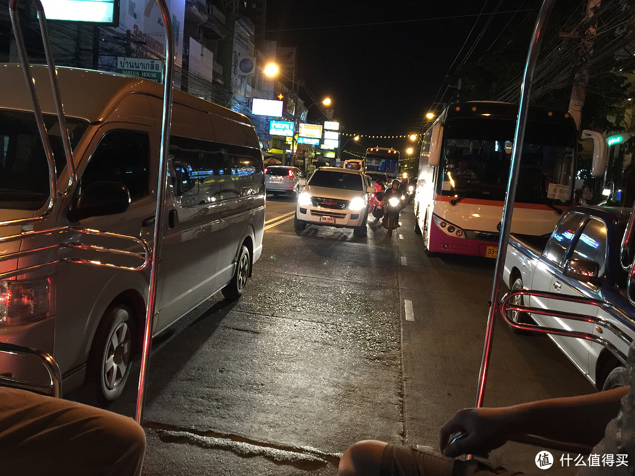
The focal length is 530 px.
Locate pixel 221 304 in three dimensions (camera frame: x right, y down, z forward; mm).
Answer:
(-1248, 866, 6902)

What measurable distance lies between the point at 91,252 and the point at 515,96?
20.8 metres

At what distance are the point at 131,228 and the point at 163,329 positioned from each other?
1144 millimetres

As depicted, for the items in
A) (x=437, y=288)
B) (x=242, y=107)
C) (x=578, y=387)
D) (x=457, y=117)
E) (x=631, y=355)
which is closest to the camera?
(x=631, y=355)

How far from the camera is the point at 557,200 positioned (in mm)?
10750

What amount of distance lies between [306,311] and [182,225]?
257 cm

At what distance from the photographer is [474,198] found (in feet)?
35.5

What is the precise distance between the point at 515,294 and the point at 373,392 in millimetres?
2330

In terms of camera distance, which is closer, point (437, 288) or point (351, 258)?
point (437, 288)

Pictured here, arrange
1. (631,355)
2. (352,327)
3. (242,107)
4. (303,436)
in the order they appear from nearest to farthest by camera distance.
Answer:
(631,355) → (303,436) → (352,327) → (242,107)

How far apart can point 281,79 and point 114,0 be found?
4250 centimetres

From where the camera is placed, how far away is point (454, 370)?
525 cm

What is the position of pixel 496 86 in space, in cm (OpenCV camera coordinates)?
(798, -678, 2372)

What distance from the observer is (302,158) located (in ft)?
224

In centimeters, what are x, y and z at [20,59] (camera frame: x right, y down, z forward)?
(-118, -71, 212)

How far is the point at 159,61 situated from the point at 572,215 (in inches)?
569

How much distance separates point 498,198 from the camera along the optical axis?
423 inches

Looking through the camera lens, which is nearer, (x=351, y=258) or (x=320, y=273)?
(x=320, y=273)

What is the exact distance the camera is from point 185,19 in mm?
29484

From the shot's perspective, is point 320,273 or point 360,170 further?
point 360,170

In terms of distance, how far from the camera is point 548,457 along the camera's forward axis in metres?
2.02

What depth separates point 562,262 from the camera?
548cm

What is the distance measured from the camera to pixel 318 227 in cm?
1631
